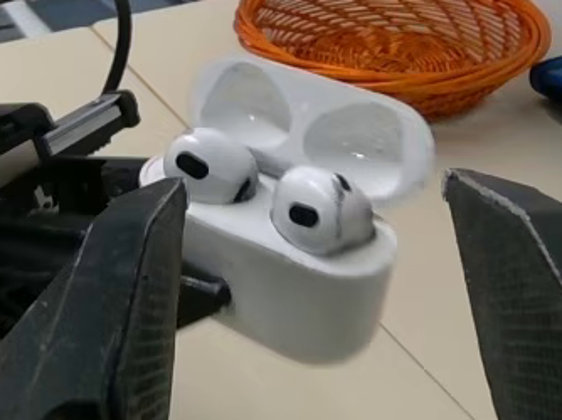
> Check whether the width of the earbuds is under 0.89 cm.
no
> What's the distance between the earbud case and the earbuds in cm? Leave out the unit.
3.1
